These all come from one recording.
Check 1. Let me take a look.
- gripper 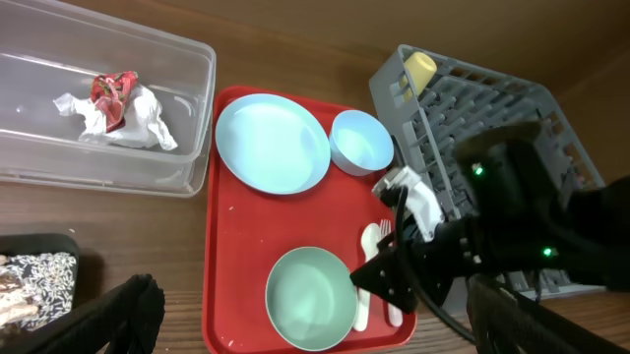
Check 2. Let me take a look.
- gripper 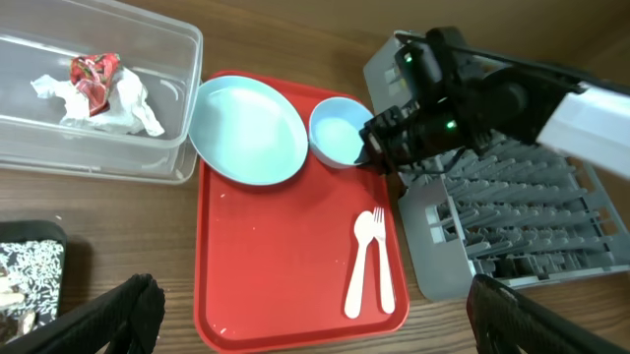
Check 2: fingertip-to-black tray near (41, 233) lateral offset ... left 285 millimetres
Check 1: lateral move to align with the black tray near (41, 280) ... left 280 millimetres
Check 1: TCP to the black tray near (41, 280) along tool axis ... 172 millimetres
